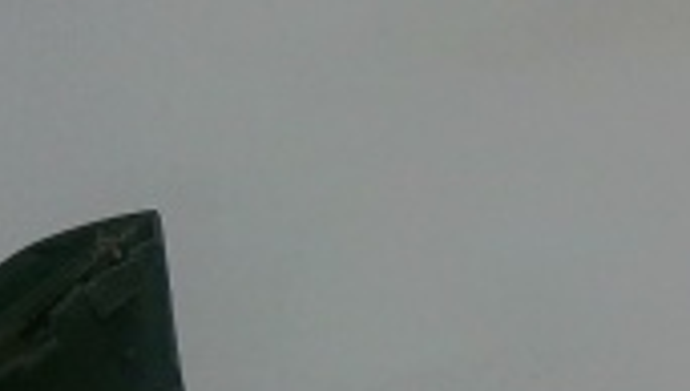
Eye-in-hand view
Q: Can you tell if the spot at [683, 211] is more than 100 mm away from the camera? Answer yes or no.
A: Yes
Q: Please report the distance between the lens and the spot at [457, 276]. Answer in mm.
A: The estimated depth of the spot at [457, 276] from the camera is 217 mm.
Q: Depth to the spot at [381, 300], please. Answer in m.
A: Along the camera's viewing axis, the spot at [381, 300] is 0.215 m out.
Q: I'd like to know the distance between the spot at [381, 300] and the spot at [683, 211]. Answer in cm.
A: The 3D distance between the spot at [381, 300] and the spot at [683, 211] comes to 8.5 cm.
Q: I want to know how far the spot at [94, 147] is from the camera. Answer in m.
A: The range from the camera to the spot at [94, 147] is 0.282 m.
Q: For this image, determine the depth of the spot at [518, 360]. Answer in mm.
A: The camera sees the spot at [518, 360] at a depth of 193 mm.
